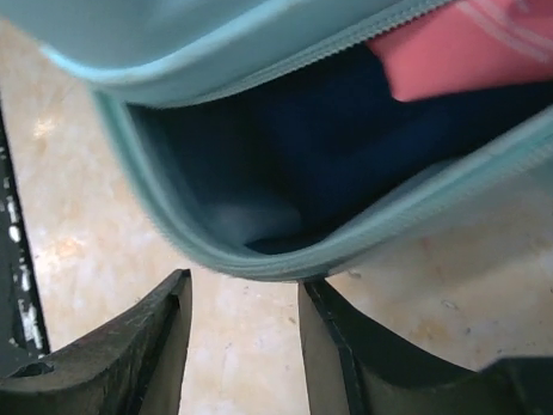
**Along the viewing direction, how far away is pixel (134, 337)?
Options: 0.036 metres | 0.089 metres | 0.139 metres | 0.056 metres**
0.089 metres

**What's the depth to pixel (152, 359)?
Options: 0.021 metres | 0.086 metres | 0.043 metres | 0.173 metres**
0.086 metres

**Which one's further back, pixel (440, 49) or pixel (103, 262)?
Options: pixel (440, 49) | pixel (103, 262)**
pixel (103, 262)

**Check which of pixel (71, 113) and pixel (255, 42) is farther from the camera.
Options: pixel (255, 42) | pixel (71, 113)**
pixel (71, 113)

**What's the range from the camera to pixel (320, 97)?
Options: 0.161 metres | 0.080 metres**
0.161 metres

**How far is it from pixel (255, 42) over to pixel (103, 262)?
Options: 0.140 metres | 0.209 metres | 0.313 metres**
0.209 metres

